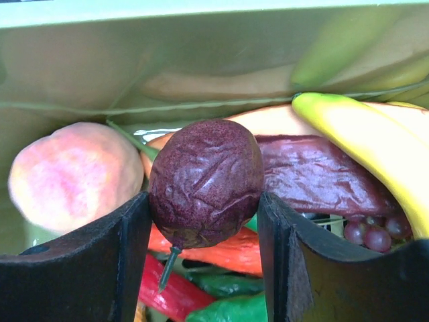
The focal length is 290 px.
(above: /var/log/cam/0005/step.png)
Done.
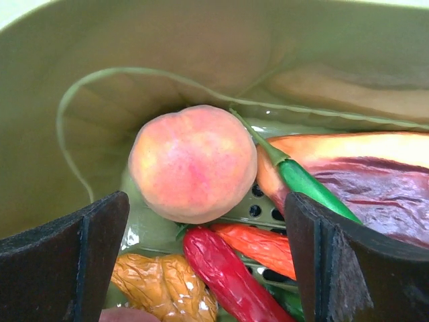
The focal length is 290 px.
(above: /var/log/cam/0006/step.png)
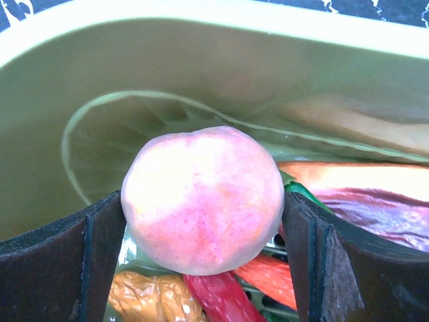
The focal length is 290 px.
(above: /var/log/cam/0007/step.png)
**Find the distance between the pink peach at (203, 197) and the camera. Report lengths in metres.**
~0.118 metres

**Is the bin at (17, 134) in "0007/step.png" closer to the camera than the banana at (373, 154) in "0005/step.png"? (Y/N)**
Y

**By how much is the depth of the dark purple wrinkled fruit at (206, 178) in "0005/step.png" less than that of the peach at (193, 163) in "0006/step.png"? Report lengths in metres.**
0.032 metres

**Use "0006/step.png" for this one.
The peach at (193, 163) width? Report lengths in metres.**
~0.069 metres

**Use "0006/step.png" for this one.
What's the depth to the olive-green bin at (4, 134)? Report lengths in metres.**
~0.101 metres

